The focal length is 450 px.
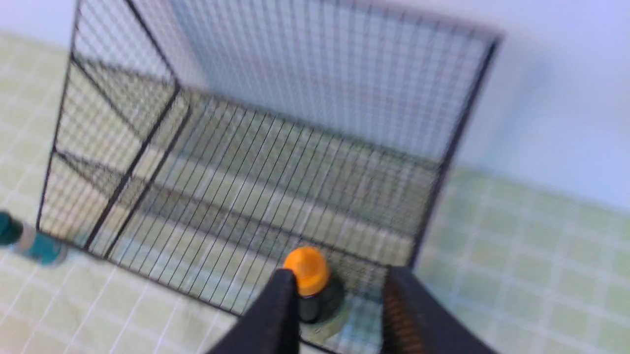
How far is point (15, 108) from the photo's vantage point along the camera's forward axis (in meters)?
0.621

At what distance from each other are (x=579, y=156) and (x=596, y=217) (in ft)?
0.252

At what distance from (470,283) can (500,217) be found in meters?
0.083

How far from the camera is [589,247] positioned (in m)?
0.479

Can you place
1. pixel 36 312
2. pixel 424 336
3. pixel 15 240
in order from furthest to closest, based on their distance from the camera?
pixel 36 312 → pixel 15 240 → pixel 424 336

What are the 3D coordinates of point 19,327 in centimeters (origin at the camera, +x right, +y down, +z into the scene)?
(-35.0, 16.4, 51.2)

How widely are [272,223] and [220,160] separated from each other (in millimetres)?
109

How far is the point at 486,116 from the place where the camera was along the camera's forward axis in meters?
0.460

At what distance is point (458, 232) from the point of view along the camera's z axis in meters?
0.500

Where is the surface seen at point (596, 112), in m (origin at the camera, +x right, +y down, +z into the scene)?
(0.237, -0.064, 0.391)

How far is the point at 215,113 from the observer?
0.585 meters

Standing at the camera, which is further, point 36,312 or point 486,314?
point 36,312

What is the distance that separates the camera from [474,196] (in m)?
0.511

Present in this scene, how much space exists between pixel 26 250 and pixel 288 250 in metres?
0.285

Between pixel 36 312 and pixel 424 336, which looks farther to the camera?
pixel 36 312

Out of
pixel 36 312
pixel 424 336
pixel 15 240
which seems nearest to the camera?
pixel 424 336

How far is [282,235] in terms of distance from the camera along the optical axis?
20.42 inches

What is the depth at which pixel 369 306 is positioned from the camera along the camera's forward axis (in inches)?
18.97

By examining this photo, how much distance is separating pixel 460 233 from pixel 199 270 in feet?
0.984

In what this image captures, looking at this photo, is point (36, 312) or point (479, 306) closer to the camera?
point (479, 306)

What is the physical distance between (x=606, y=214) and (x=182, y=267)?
18.74 inches

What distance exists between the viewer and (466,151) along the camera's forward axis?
524mm

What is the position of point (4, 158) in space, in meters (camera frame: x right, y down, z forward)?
(-0.426, -0.036, 0.595)
